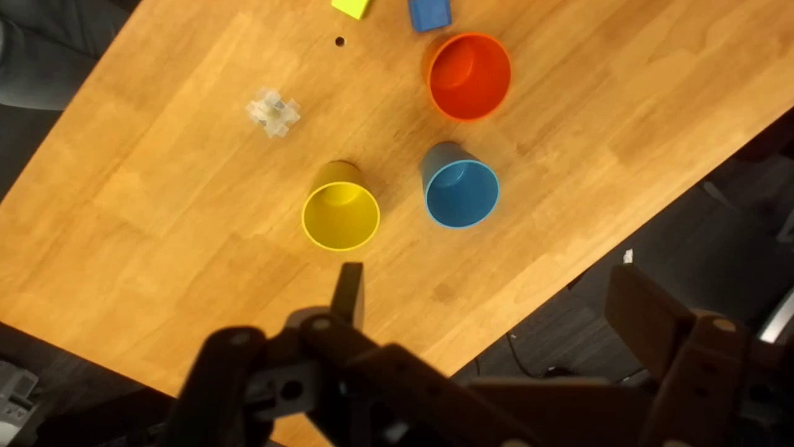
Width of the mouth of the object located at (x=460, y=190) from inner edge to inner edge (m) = 0.07
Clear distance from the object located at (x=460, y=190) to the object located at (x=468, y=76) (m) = 0.03
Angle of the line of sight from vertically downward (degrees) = 30
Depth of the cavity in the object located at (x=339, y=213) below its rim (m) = 0.08
